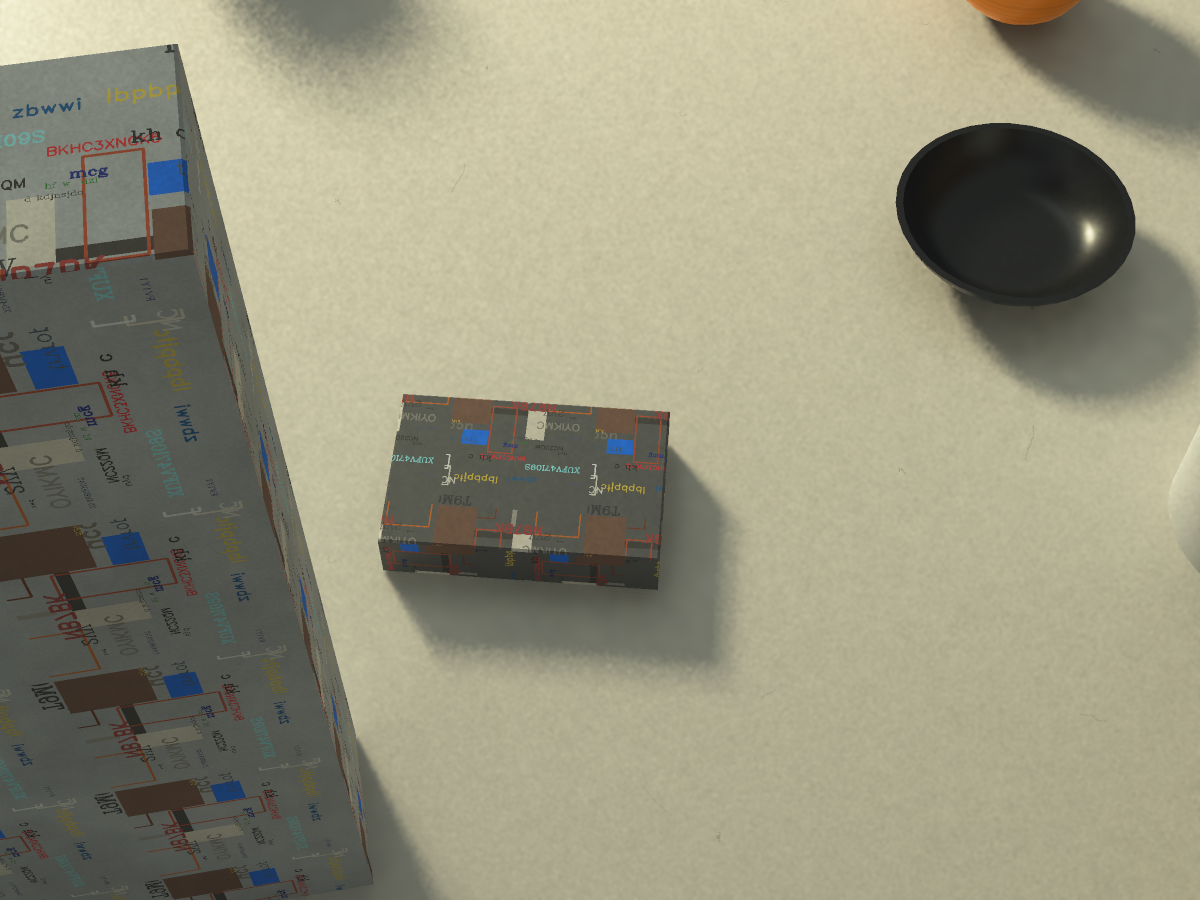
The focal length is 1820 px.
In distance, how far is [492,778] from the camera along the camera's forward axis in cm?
61.5

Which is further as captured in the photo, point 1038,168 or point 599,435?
point 1038,168

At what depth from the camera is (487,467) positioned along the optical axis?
658mm

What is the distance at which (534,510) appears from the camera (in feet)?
2.127

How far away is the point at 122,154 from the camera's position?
1.116 feet

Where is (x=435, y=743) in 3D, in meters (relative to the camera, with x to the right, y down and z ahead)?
(-0.056, 0.100, 0.622)

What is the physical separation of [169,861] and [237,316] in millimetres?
219

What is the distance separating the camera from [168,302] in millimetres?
337

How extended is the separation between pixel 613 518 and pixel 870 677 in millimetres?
106

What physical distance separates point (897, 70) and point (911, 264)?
0.110 m

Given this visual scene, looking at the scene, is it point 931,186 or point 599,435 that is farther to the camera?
point 931,186

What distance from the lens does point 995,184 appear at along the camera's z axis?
756 mm

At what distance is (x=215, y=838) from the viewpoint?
54.1cm

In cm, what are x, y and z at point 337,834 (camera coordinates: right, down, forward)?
(-8.0, 11.7, 55.5)

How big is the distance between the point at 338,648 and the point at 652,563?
115mm

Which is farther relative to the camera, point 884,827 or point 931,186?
point 931,186

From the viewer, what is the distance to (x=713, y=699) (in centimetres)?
63.1
